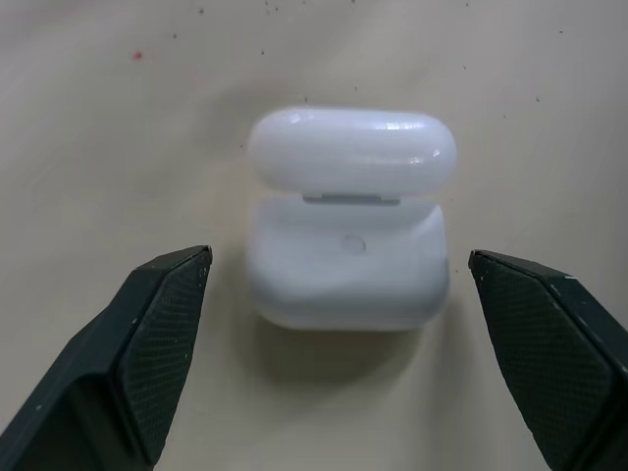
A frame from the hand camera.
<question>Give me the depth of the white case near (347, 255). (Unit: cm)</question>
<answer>9 centimeters</answer>
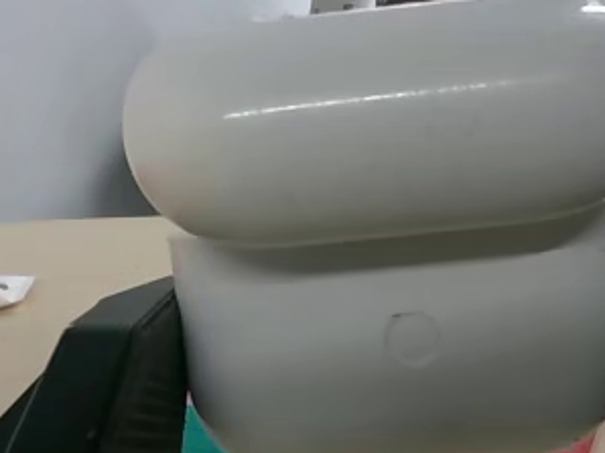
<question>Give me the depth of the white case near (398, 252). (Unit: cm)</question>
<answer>8 centimeters</answer>
